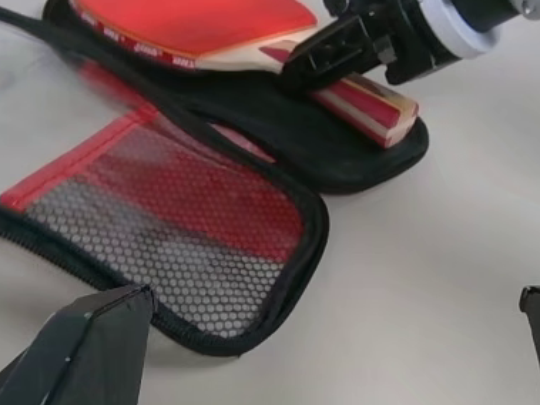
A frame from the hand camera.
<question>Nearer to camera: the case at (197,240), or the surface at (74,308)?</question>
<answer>The surface at (74,308)</answer>
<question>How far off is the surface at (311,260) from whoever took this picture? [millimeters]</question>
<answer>225 millimeters</answer>
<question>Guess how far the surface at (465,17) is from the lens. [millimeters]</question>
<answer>250 millimeters</answer>
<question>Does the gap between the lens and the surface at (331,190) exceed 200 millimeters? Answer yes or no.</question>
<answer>Yes</answer>
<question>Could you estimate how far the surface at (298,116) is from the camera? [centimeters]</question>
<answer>30.7 centimeters</answer>
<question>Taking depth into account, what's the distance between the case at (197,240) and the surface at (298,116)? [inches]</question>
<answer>4.5 inches</answer>
